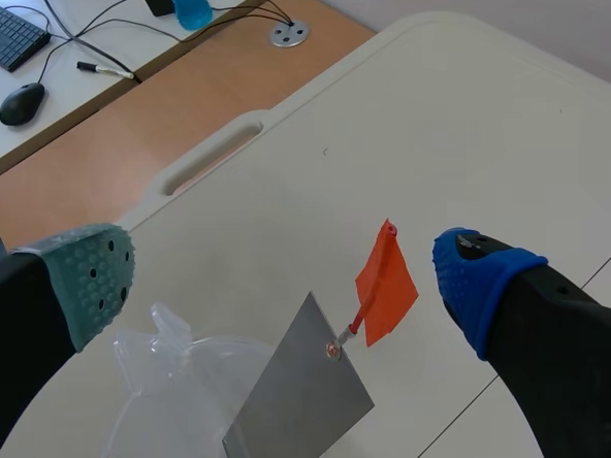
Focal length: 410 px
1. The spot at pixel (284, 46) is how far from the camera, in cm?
73.9 cm.
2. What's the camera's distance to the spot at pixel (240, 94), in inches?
27.6 in.
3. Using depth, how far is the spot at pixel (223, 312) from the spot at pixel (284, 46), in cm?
59.9 cm.
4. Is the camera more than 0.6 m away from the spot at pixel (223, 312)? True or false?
False.
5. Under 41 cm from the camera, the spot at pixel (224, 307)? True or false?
True.
